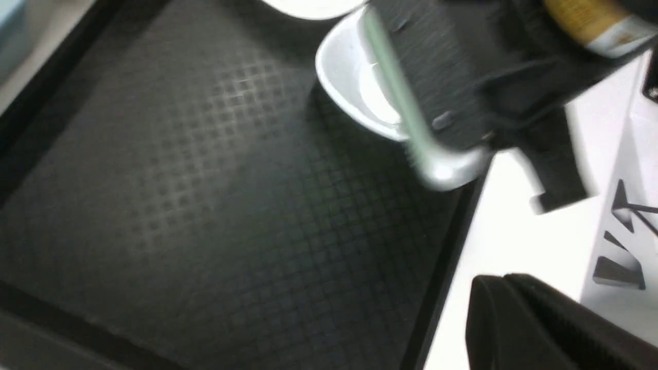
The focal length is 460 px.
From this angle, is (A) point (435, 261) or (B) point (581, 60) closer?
(B) point (581, 60)

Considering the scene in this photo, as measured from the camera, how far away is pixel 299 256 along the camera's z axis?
1.017 feet

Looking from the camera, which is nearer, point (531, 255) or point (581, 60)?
point (581, 60)

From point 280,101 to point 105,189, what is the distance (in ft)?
0.43

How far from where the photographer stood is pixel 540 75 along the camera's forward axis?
163 mm

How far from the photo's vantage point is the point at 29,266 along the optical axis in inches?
10.76

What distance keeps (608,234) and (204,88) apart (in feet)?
1.09

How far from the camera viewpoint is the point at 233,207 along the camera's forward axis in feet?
1.01

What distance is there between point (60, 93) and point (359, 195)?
0.21 m

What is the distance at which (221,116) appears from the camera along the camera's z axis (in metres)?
0.33

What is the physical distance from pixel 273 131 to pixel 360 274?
0.12 metres

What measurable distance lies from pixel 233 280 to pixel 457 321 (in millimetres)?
157

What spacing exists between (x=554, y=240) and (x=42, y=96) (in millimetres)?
378

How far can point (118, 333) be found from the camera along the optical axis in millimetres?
273

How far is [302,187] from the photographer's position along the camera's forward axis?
0.32m

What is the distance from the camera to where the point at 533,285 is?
10.5cm

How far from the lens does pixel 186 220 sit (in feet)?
0.98

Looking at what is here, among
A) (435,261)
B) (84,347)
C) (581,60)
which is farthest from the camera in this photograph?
(435,261)

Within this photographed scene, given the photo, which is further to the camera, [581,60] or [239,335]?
[239,335]

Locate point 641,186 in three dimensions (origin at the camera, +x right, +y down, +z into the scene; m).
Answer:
(0.263, -0.004, 0.394)

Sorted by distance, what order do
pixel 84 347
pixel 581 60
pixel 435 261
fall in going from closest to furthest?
pixel 581 60 < pixel 84 347 < pixel 435 261

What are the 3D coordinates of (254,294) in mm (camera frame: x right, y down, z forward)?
(-49, 66, 297)

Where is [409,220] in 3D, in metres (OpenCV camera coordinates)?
(0.057, 0.021, 0.337)
